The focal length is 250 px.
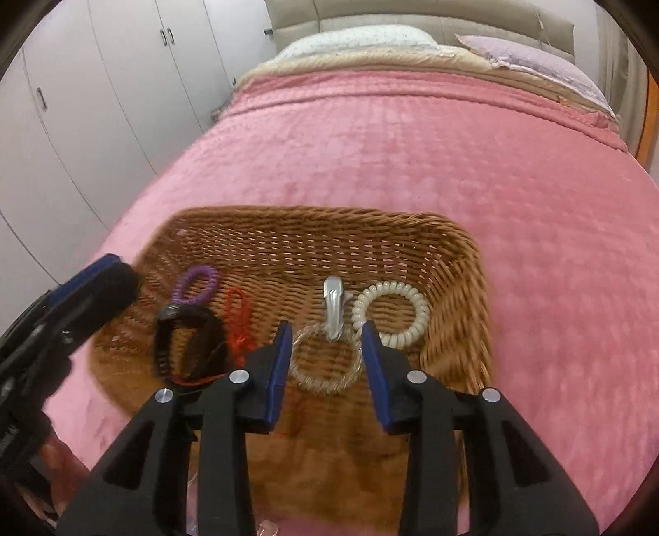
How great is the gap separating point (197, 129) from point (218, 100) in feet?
1.036

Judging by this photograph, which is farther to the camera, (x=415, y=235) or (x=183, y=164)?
(x=183, y=164)

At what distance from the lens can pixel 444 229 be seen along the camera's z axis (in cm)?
15.6

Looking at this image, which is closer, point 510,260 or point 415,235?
point 415,235

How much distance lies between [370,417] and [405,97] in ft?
2.363

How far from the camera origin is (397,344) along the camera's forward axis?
0.514ft

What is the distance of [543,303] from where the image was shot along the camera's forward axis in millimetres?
164

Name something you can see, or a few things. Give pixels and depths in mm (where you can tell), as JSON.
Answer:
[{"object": "clear coil band", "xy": [325, 363]}, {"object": "purple coil band", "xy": [196, 285]}, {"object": "black band", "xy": [185, 342]}, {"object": "silver hair clip", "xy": [333, 306], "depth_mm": 176}, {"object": "pink bedspread", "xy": [412, 144], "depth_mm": 361}, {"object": "red cord bracelet", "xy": [237, 317]}]

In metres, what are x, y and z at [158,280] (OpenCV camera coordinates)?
(-0.171, 0.013, 0.213)

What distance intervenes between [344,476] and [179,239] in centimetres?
25.4

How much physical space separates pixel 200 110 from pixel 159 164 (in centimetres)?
50.0

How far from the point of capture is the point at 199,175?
0.428m

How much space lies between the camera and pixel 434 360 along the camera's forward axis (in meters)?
0.140

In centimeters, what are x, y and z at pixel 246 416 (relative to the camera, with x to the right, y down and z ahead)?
(-2.4, 4.4, 6.4)

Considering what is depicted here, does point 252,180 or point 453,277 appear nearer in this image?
point 453,277

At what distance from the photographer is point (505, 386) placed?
13.5 centimetres

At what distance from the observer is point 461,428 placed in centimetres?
6.3

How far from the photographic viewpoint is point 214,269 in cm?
23.1
